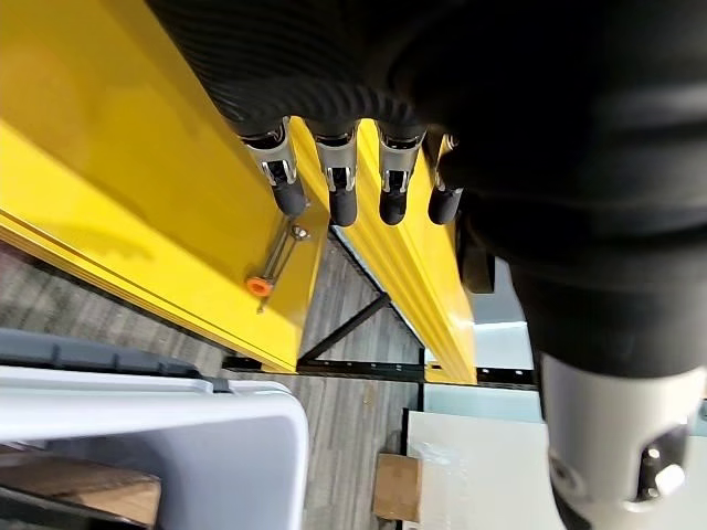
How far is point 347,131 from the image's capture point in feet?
0.41

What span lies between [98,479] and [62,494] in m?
0.03

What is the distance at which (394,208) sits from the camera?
0.17 meters

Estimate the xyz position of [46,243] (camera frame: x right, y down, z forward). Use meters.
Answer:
(-0.294, -0.042, 0.324)

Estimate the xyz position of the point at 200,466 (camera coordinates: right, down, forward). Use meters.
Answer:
(-0.141, 0.157, 0.306)

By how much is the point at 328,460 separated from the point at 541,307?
1.12 m

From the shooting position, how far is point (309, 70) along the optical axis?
7.0cm

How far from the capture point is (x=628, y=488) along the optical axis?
0.229 ft

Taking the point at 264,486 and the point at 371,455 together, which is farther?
the point at 371,455

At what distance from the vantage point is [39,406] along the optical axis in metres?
0.13

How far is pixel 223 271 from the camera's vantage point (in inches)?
20.18

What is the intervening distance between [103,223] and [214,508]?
30.6 centimetres

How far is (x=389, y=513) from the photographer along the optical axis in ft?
3.97

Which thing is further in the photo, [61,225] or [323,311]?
[323,311]

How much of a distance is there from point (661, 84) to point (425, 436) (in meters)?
1.62

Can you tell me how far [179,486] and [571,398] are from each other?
350 mm

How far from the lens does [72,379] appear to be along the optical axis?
14.1cm

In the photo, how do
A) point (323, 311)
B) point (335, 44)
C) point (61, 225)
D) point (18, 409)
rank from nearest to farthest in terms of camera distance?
point (335, 44) < point (18, 409) < point (61, 225) < point (323, 311)

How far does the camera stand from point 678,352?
5.5 centimetres

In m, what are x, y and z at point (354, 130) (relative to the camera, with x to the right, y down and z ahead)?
(-0.003, -0.059, 0.129)

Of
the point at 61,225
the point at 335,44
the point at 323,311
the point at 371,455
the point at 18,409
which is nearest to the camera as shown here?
the point at 335,44

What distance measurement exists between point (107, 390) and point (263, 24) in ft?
0.53

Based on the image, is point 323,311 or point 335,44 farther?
point 323,311
